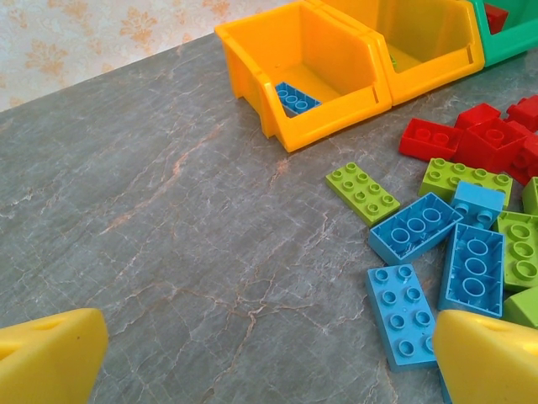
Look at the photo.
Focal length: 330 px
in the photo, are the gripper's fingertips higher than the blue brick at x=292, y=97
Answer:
no
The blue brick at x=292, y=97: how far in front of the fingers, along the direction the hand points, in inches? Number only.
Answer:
12.3
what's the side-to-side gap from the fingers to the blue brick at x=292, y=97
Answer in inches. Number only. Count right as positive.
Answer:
1.0
